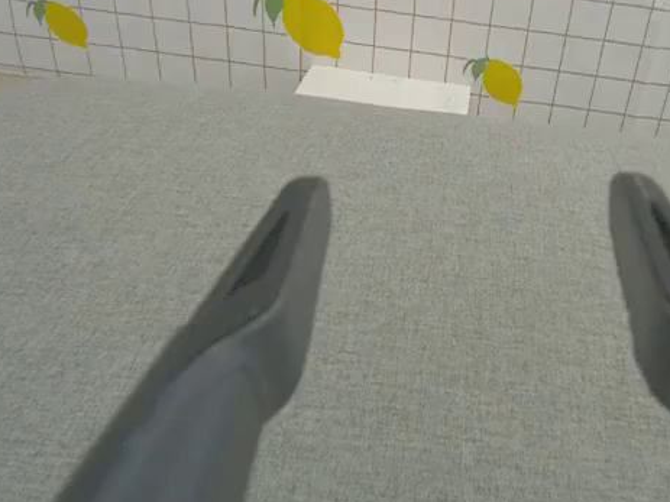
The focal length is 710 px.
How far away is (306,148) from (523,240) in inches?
5.07

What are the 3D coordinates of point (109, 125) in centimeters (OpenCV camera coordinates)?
(-12.2, -7.0, 40.0)

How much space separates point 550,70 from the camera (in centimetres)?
85.7

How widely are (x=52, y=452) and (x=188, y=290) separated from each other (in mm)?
75

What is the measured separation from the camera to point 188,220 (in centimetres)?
32.7

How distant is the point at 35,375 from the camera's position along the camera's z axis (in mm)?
260

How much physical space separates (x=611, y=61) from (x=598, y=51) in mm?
22

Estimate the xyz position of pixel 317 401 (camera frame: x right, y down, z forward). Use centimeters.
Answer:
(-0.5, 4.9, 24.7)

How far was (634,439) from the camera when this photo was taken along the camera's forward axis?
0.23 meters

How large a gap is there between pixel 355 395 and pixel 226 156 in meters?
0.17

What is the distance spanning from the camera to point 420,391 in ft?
0.82

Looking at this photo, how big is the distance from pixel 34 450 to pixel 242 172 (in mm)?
163

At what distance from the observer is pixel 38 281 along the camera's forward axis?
11.68 inches

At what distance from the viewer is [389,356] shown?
261 mm

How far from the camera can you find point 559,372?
255 mm

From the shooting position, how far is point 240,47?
0.93m

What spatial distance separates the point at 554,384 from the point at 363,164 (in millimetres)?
160

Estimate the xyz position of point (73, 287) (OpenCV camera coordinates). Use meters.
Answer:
(-0.099, 0.012, 0.293)
